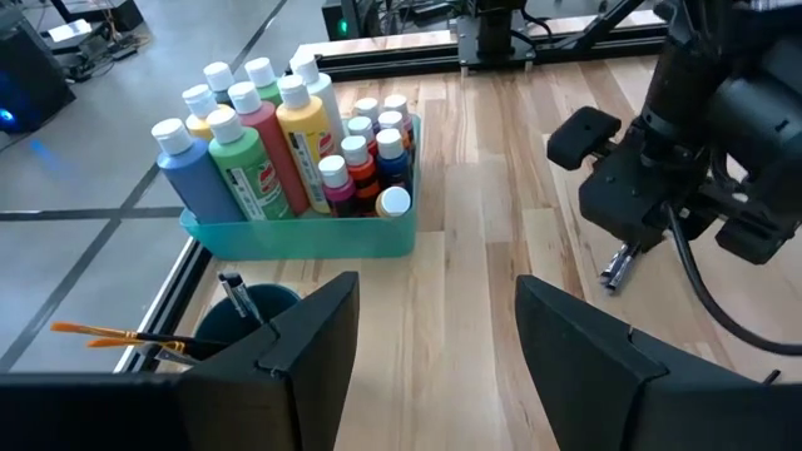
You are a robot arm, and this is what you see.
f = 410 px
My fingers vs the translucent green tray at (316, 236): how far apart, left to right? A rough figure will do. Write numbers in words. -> left: four inches
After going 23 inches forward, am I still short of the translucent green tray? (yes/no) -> no
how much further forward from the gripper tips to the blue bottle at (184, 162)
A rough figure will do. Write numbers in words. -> eleven inches
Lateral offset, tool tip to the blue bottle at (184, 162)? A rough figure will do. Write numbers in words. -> left: eight inches
